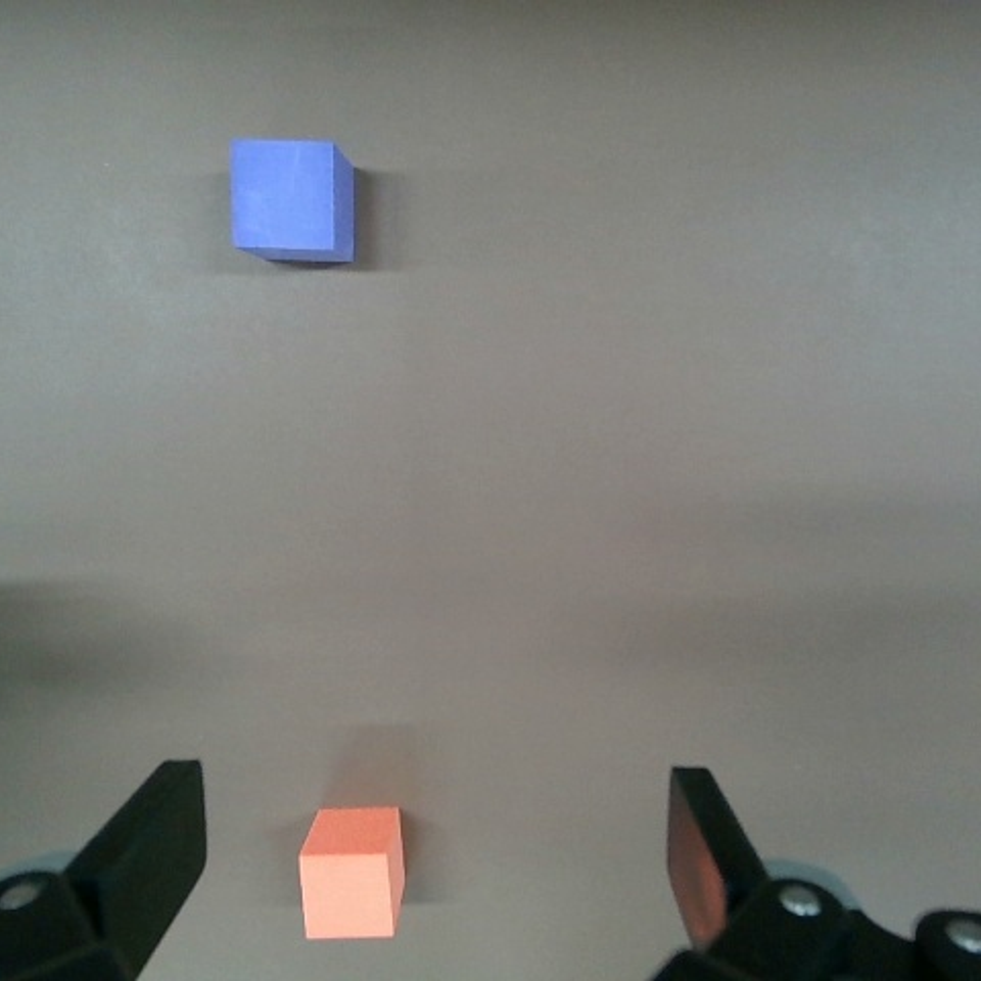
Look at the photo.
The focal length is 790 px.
Q1. Does the left half of the photo contain less or more of the purple block seen at (291,201) than the right half?
A1. more

Q2. To push the purple block seen at (291,201) aside, should the gripper travel along the left or right part of the frame?
A2. left

